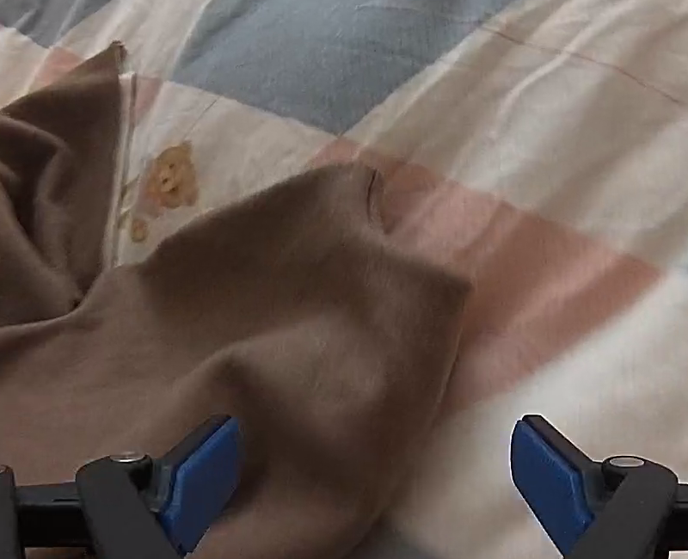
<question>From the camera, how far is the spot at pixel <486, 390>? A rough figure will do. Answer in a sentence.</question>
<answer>From where the picture was taken, the spot at pixel <486, 390> is about 21 cm away.</answer>
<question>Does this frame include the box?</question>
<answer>no</answer>
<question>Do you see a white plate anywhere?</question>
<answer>no</answer>
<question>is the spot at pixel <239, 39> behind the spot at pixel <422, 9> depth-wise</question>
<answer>yes</answer>
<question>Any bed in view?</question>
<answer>yes</answer>
